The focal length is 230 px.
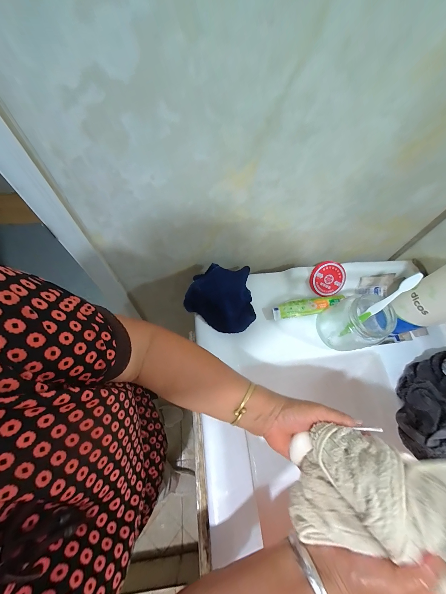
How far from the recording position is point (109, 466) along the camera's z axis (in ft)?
0.73

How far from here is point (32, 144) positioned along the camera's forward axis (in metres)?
0.24

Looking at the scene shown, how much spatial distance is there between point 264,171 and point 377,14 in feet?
0.49

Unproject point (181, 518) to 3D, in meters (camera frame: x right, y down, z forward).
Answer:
(-0.171, 0.919, 0.932)

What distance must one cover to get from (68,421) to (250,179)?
1.097 ft

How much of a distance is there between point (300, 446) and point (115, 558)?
21.1 centimetres

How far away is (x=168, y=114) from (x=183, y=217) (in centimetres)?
13.8

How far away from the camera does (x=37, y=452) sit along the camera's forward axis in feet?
0.53

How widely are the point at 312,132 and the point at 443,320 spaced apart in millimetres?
346

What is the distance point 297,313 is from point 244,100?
0.34 meters

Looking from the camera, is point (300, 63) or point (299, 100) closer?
point (300, 63)

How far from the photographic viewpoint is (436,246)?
0.44 meters

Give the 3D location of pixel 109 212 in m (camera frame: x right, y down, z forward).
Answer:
(-0.165, -0.124, 0.328)

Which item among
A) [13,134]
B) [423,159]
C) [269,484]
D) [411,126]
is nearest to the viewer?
[13,134]

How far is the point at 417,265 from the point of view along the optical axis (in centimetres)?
47.5

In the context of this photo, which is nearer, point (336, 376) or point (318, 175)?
point (318, 175)

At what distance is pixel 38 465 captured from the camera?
0.520 feet

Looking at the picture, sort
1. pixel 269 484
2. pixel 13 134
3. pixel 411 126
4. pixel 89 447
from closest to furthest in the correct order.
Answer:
pixel 89 447
pixel 13 134
pixel 411 126
pixel 269 484

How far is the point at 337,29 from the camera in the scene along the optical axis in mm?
193

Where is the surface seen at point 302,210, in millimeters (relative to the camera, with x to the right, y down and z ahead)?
(129, -141, 365)

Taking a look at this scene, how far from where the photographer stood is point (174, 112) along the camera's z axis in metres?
0.23

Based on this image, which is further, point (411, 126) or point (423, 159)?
point (423, 159)

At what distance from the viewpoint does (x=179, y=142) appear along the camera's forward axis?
0.26 m
